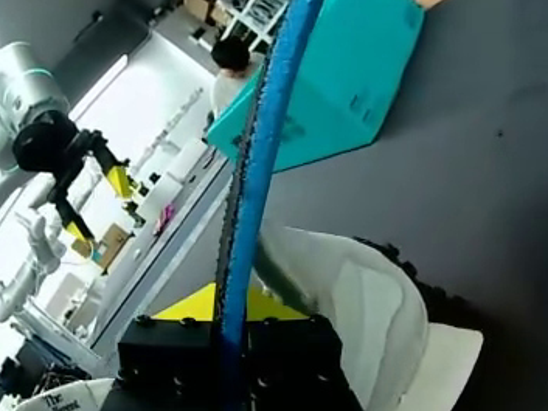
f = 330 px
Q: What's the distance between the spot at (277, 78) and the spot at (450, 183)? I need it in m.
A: 0.204 meters.
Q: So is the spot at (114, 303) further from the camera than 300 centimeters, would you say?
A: No.
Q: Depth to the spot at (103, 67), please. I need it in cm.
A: 414.2 centimeters.
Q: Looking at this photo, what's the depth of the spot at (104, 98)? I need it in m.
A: 4.215 meters.
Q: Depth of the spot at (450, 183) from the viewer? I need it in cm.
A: 22.5 centimeters.
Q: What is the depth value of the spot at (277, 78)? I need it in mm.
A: 74 millimeters.
